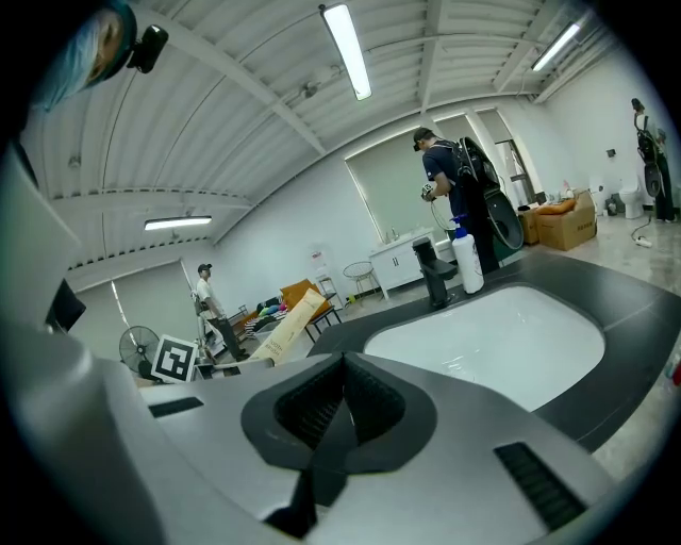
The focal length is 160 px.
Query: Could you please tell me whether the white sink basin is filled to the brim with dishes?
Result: No, it isn't.
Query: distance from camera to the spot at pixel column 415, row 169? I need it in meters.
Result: 2.39 m
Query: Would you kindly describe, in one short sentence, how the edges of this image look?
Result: The corners are dark and the view is curved, as with a fisheye lens.
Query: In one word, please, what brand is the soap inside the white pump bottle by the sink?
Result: Unknown
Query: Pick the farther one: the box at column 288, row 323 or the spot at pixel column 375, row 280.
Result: the spot at pixel column 375, row 280
